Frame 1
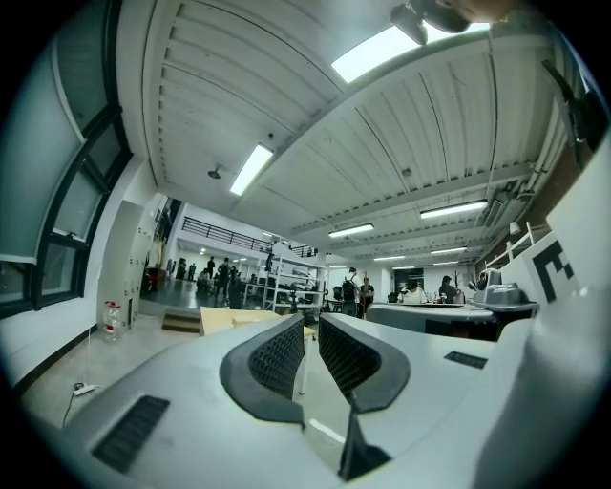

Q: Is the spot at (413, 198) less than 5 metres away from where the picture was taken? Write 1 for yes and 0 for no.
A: 1
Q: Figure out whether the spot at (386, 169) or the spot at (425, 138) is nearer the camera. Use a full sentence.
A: The nearer to the camera, of the spot at (425, 138) and the spot at (386, 169), is the spot at (425, 138).
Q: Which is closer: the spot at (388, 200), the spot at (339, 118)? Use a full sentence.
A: Of the spot at (388, 200) and the spot at (339, 118), the shallower in depth is the spot at (339, 118).
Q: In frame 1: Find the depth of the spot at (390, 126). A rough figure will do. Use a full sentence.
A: The distance between the lens and the spot at (390, 126) is 1.2 metres.
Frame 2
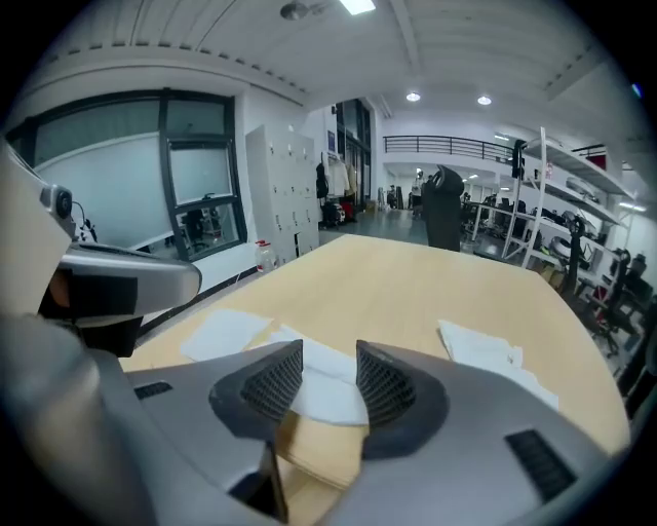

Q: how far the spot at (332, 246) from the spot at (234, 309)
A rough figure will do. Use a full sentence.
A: Taking depth into account, the spot at (332, 246) and the spot at (234, 309) are 0.5 metres apart.
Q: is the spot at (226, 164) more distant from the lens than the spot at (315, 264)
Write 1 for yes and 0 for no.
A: 1
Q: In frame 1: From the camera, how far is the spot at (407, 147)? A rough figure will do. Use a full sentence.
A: From where the picture was taken, the spot at (407, 147) is about 1.4 metres away.
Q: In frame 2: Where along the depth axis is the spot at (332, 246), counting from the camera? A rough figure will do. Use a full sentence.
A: The distance between the lens and the spot at (332, 246) is 0.7 metres.
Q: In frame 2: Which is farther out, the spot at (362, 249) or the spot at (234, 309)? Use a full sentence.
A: Between the spot at (362, 249) and the spot at (234, 309), the object deeper in the scene is the spot at (362, 249).
